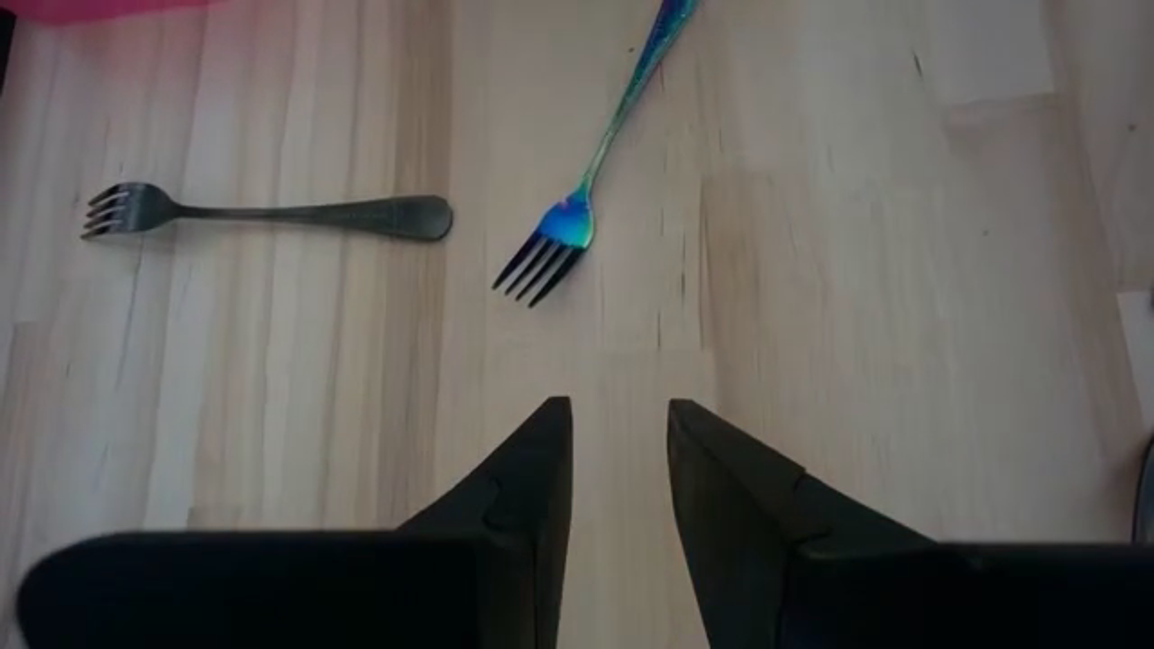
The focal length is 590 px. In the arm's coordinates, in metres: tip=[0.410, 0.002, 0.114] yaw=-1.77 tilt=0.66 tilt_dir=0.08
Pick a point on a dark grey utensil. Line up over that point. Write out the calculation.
Dark grey utensil: at (134, 208)
Going straight down, the gripper lands at: (676, 467)
Offset right in the image ≈ -0.250 m
Offset up in the image ≈ 0.123 m
Image right, in the arm's axes = (cos(yaw), sin(yaw)) = (cos(-1.77), sin(-1.77)) = (-0.198, -0.980)
Image up, in the arm's axes = (-sin(yaw), cos(yaw)) = (0.980, -0.198)
Move = offset right × image right + offset up × image up = -0.250 × (-0.198, -0.980) + 0.123 × (0.980, -0.198) = (0.170, 0.221) m
Target = tip + move = (0.410, 0.002) + (0.170, 0.221) = (0.580, 0.223) m
Distance to move = √(0.170² + 0.221²) = 0.279 m
Lined up before the move (within 0.02 m)? 0.279 ≥ 0.02, so no
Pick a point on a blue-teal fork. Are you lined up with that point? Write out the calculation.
Blue-teal fork: at (547, 258)
Going straight down, the gripper lands at: (676, 467)
Offset right in the image ≈ -0.048 m
Offset up in the image ≈ 0.085 m
Image right, in the arm's axes = (cos(yaw), sin(yaw)) = (cos(-1.77), sin(-1.77)) = (-0.198, -0.980)
Image up, in the arm's axes = (-sin(yaw), cos(yaw)) = (0.980, -0.198)
Move = offset right × image right + offset up × image up = -0.048 × (-0.198, -0.980) + 0.085 × (0.980, -0.198) = (0.093, 0.030) m
Target = tip + move = (0.410, 0.002) + (0.093, 0.030) = (0.503, 0.032) m
Distance to move = √(0.093² + 0.030²) = 0.098 m
Lined up (within 0.02 m)? 0.098 ≥ 0.02, so no
